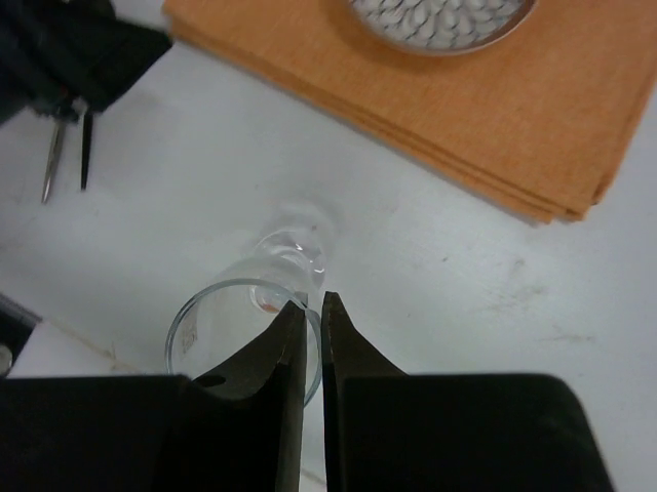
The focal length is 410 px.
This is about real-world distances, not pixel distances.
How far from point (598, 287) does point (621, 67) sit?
0.695 ft

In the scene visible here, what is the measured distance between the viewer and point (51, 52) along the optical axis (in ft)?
0.766

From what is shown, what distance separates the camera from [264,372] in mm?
78

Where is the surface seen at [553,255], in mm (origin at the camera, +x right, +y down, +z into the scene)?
(215, 7, 387)

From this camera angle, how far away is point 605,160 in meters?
0.373

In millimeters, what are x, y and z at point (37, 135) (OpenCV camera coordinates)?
(-302, -117, 413)

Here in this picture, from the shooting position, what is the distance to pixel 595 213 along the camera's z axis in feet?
1.278

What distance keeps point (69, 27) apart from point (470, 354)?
1.313 ft

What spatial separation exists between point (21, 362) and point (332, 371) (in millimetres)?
443

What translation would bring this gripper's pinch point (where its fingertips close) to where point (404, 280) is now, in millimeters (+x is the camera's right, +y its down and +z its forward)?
(76, 11, 240)

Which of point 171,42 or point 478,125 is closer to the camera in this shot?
point 171,42

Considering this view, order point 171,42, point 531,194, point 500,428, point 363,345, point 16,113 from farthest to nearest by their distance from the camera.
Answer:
point 531,194 > point 171,42 > point 16,113 > point 363,345 > point 500,428

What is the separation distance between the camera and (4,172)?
411mm

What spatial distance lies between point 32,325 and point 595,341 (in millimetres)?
545

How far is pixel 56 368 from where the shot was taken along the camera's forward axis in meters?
0.390

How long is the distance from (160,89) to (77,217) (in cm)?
15.5

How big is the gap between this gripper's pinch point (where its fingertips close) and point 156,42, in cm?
25.0

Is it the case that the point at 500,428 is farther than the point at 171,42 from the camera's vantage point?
No

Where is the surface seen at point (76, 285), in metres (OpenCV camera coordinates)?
(-0.252, 0.036, 0.398)

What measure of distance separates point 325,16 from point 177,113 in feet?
0.587

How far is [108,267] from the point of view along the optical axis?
39.9 centimetres

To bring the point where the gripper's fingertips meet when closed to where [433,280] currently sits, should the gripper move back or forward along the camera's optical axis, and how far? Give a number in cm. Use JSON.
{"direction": "forward", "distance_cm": 23.9}

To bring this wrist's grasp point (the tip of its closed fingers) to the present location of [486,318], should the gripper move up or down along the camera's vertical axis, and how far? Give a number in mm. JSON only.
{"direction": "down", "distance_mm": 47}

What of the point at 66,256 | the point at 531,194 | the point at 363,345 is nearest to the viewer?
the point at 363,345

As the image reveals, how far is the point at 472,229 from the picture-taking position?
0.391 m

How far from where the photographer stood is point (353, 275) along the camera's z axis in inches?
15.40
